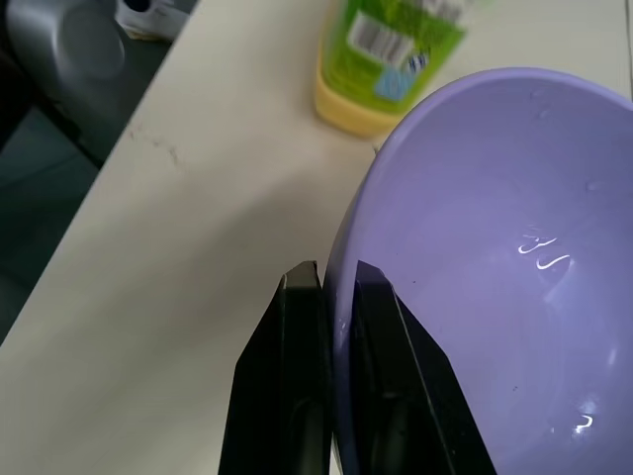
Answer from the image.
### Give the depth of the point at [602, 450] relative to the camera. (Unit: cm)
About 13.7 centimeters from the camera.

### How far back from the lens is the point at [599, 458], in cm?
Close to 13.6 centimeters.

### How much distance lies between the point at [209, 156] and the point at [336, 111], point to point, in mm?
Approximately 79 millimeters.

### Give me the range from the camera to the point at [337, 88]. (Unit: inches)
It's roughly 8.4 inches from the lens.

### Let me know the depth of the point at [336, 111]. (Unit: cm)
It's 22.7 centimeters away.

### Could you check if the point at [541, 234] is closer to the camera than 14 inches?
yes

